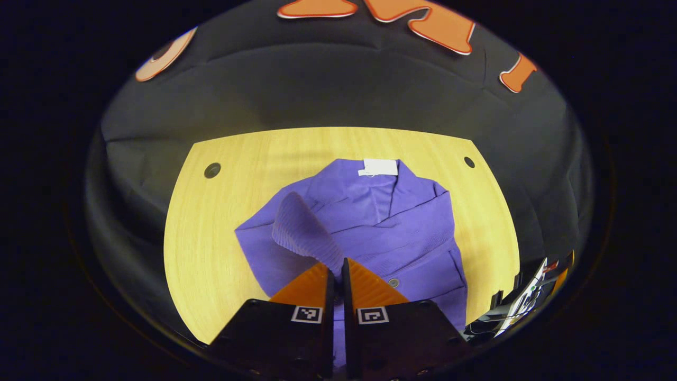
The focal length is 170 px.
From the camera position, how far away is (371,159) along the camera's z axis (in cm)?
45.3

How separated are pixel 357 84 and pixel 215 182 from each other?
0.458 metres

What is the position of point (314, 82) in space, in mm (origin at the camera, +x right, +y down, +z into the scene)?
(-50, -277, 290)

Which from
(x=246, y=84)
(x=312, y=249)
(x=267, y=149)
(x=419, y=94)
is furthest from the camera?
(x=267, y=149)

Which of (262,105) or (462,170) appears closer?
(262,105)

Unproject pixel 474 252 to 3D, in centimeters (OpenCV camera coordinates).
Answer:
(39.4, 18.7, 34.0)

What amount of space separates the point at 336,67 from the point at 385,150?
30.8 cm

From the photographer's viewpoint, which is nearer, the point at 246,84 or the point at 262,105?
the point at 246,84

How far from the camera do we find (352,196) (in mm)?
396

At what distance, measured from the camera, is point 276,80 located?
26.3 cm

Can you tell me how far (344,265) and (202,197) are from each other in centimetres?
43.1

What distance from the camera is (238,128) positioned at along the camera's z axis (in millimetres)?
410

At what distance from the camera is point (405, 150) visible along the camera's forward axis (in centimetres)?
49.1

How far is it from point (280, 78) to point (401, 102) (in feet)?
1.025

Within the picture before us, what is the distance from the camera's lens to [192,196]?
0.345m

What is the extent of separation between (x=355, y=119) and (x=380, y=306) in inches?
19.72

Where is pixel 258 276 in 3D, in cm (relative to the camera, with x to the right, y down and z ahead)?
(-15.8, 18.5, 27.5)

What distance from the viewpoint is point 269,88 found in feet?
0.924

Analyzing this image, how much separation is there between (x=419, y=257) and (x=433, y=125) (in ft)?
1.618

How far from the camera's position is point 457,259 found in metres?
0.315

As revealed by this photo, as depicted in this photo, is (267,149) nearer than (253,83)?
No

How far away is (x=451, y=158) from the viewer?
1.650 ft

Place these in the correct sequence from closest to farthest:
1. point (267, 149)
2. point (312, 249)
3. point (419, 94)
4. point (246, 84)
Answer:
point (312, 249) < point (246, 84) < point (419, 94) < point (267, 149)
